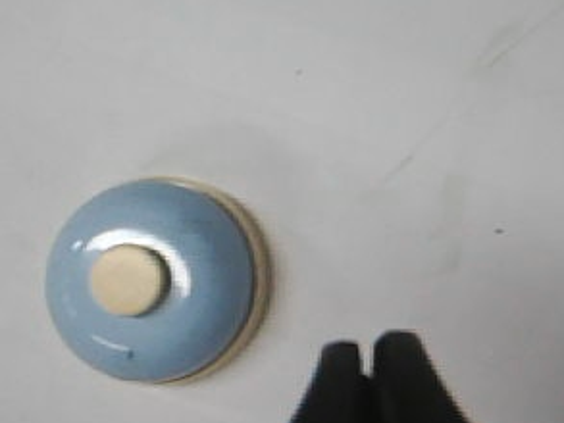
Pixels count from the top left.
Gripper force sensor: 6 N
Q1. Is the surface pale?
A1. Yes, it's pale.

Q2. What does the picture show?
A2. A round, shiny blue object with a cream-coloured knob or button in its middle sits on a pale, marked surface, with dark gripper fingers at the bottom edge.

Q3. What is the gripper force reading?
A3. The gripper force reading is 6 N.

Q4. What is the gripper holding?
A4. Nothing.

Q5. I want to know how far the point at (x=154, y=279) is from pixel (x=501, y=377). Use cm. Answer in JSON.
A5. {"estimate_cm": 10.7}

